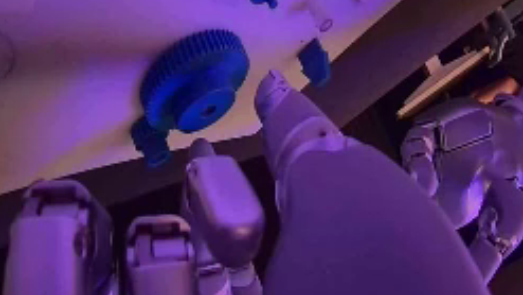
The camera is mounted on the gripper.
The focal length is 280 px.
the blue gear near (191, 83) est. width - 2.1 inches
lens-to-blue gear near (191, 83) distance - 5.1 inches
